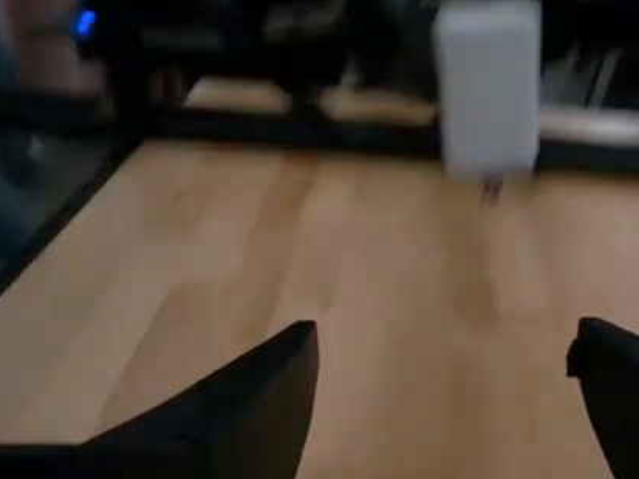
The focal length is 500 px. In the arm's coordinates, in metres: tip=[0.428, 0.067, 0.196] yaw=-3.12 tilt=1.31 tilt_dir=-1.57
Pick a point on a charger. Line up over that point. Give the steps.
Charger: at (486, 81)
Going straight down, the gripper lands: below the picture
Error right in the picture: about 0.012 m
Error up in the picture: about 0.066 m
Picture right, in the arm's axes = (cos(yaw), sin(yaw)) = (cos(-3.12), sin(-3.12)) = (-1.000, -0.022)
Picture up, in the arm's axes = (-sin(yaw), cos(yaw)) = (0.022, -1.000)
Move = error right * picture right + error up * picture up = 0.012 * (-1.000, -0.022) + 0.066 * (0.022, -1.000) = (-0.011, -0.066) m
New position = tip + move = (0.428, 0.067) + (-0.011, -0.066) = (0.417, 0.001) m
Distance to move = sqrt((-0.011)^2 + (-0.066)^2) = 0.067 m
Lined up before moving (within 0.02 m)? 0.067 >= 0.02, so no
